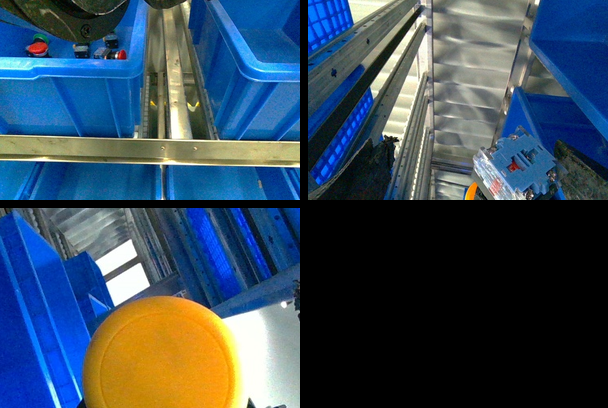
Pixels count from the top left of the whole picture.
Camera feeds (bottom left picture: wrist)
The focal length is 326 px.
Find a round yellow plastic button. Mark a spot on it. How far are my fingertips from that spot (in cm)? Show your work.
Where the fingertips would meet: at (152, 380), depth ≈ 10.2 cm
Round yellow plastic button: at (165, 381), depth ≈ 6.9 cm
Ahead = object depth - fingertip depth = 6.9 - 10.2 = -3.3 cm
Right of the fingertips ≈ 0.0 cm
Down from the fingertips ≈ -0.7 cm
Straight-line distance = √(ahead² + right² + down²) = √((-3.3)² + 0.0² + (-0.7)²) = 3.4 cm
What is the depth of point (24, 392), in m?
0.42
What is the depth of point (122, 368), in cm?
7.0
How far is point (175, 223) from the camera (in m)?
0.90
